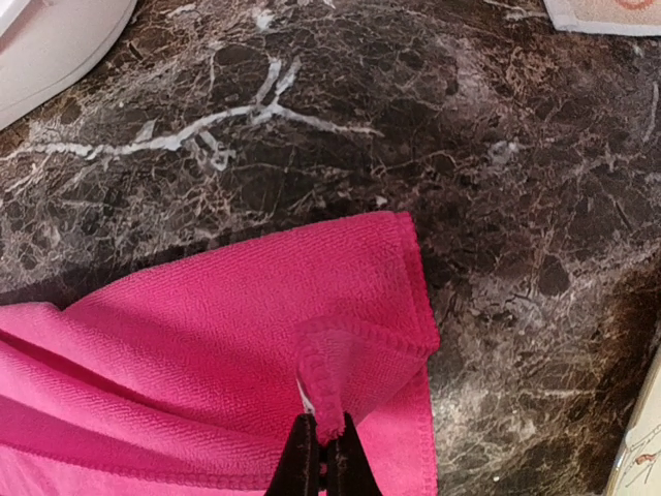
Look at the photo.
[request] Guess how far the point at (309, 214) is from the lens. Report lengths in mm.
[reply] 135 mm
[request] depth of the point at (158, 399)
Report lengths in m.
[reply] 0.12 m
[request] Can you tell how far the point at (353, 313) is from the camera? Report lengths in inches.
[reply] 5 in
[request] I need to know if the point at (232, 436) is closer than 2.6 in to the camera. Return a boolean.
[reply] False
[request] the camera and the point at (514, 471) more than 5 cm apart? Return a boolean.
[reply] True
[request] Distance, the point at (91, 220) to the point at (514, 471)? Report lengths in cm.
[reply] 23 cm
